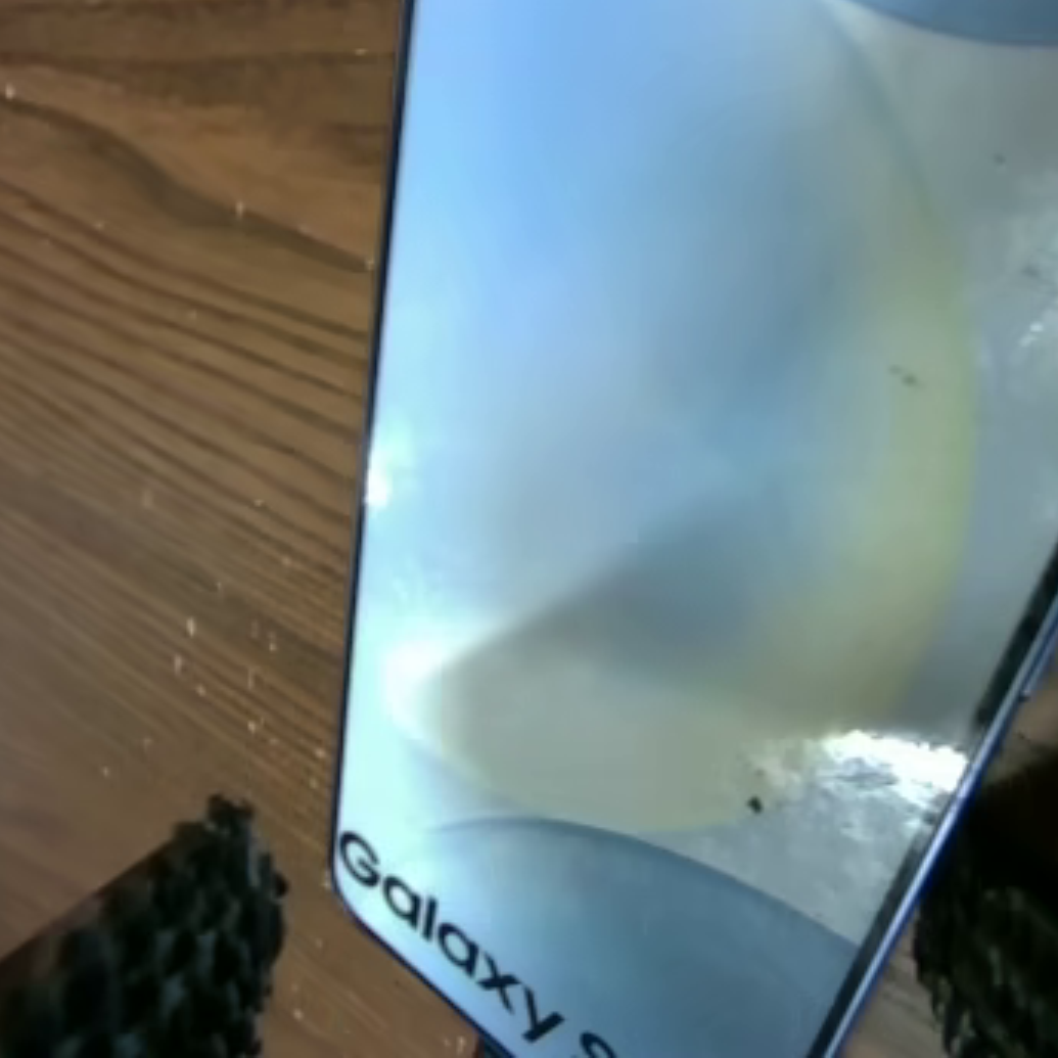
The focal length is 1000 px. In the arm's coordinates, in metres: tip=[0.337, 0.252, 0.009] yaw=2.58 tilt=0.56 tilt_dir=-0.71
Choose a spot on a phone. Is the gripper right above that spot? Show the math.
Phone: at (832, 200)
Spot straight below the gripper: (671, 819)
Error right in the image ~ 0.012 m
Error up in the image ~ 0.061 m
Image right, in the arm's axes = (cos(yaw), sin(yaw)) = (cos(2.58), sin(2.58)) = (-0.846, 0.533)
Image up, in the arm's axes = (-sin(yaw), cos(yaw)) = (-0.533, -0.846)
Move = error right * image right + error up * image up = 0.012 * (-0.846, 0.533) + 0.061 * (-0.533, -0.846) = (-0.043, -0.045) m
Goal = tip + move = (0.337, 0.252) + (-0.043, -0.045) = (0.294, 0.207) m
Distance to move = sqrt((-0.043)**2 + (-0.045)**2) = 0.062 m
Lined up (within 0.02 m)? 0.062 >= 0.02, so no
